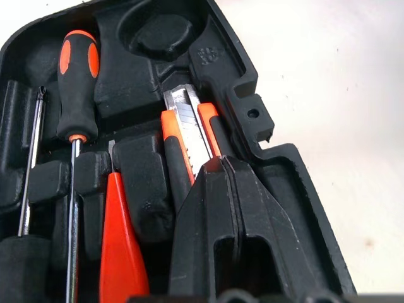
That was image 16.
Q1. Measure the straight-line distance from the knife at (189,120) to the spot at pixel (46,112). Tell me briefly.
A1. Approximately 0.089 m.

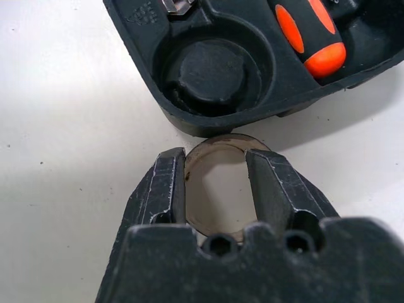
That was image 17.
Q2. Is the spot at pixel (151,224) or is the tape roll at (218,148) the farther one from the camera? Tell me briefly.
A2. The tape roll at (218,148) is further away.

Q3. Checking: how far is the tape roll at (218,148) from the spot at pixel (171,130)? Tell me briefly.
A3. roughly 0.025 m

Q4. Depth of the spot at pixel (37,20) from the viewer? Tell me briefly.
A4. Roughly 0.142 m.

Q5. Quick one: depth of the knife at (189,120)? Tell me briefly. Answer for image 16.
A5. Roughly 0.122 m from the viewpoint.

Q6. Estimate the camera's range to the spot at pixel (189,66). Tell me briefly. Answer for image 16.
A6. Depth: 0.137 m.

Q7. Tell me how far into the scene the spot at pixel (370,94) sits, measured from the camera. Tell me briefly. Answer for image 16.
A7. I'd say 0.132 m.

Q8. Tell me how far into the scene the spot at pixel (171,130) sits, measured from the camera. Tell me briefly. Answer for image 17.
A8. Maybe 0.124 m.

